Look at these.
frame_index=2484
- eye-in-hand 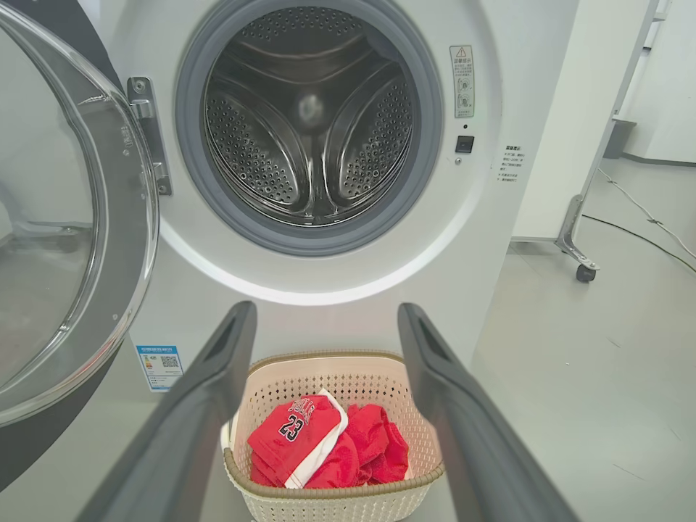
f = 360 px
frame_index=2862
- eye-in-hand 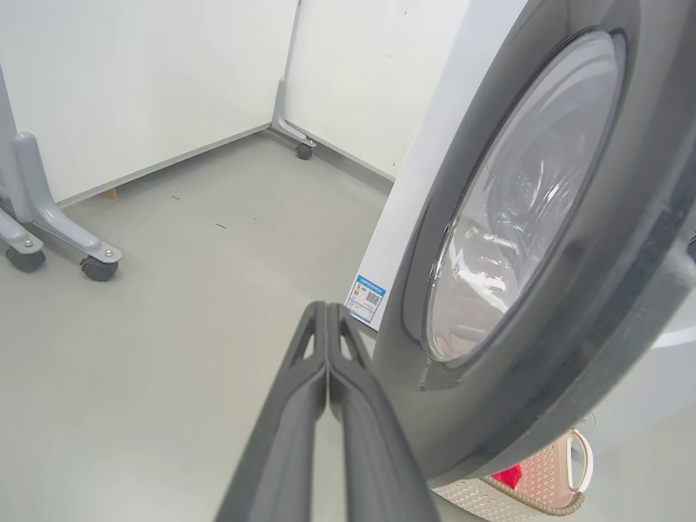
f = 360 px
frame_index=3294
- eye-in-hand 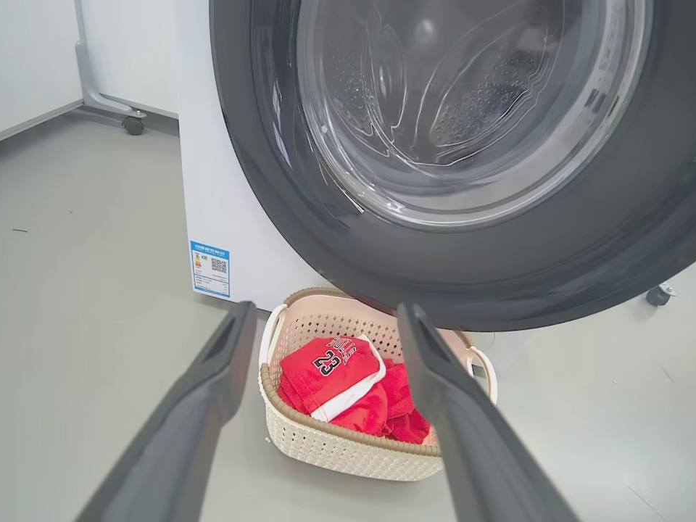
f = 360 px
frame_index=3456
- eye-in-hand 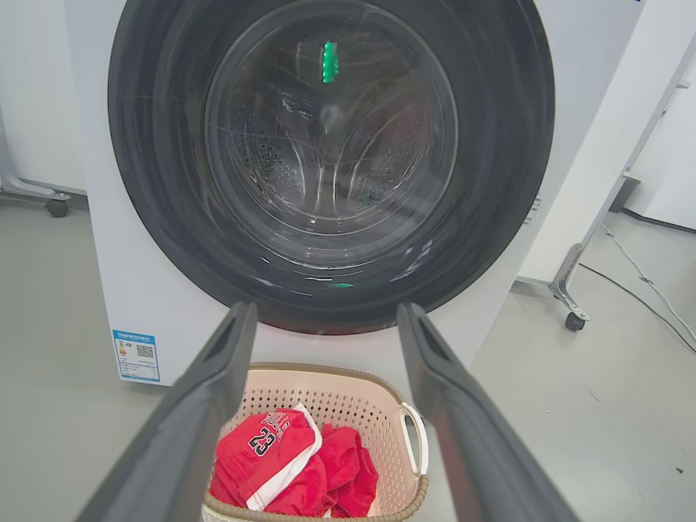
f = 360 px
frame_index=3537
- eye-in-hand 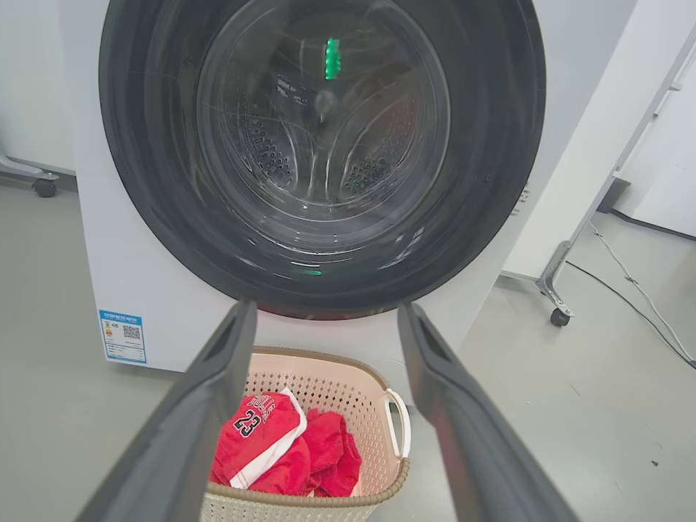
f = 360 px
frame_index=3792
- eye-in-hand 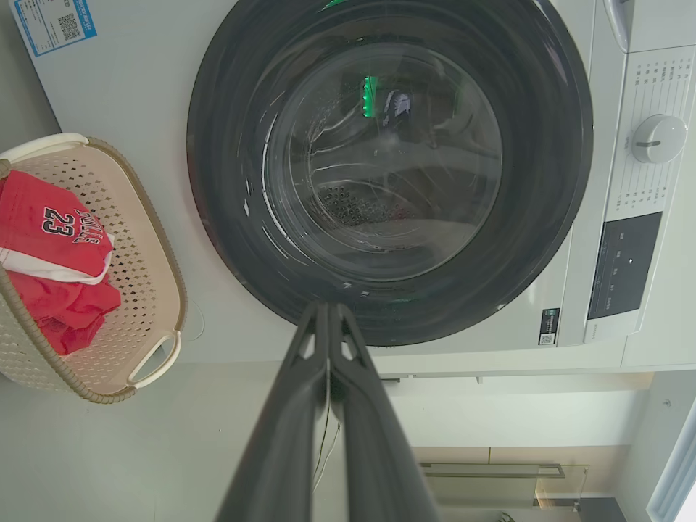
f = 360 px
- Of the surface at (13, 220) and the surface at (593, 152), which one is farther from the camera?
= surface at (593, 152)
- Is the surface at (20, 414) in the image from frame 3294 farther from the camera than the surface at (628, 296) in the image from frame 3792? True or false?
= False.
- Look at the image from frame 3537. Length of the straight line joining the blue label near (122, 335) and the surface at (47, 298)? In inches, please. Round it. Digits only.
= 10
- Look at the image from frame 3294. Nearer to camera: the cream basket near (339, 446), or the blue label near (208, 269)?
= cream basket
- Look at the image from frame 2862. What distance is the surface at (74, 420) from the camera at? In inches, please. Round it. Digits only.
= 18
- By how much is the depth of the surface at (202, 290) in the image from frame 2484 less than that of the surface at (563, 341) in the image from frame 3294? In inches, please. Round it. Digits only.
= 8
